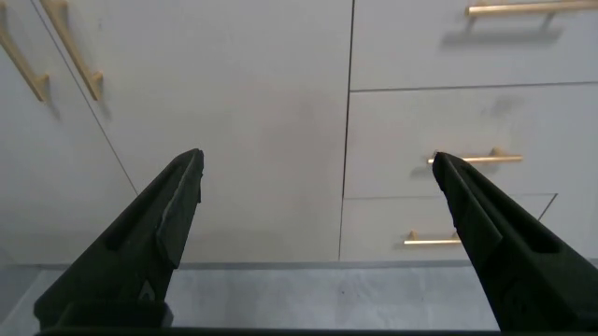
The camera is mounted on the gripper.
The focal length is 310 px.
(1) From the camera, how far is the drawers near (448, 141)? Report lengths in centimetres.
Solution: About 47.7 centimetres.
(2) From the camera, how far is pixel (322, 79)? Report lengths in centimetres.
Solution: About 40.8 centimetres.
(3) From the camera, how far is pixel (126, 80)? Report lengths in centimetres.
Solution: About 41.2 centimetres.
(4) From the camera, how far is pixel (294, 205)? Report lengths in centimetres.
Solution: About 58.3 centimetres.
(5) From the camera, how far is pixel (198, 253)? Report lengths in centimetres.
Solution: About 71.7 centimetres.
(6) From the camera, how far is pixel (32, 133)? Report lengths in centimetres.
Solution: About 47.5 centimetres.
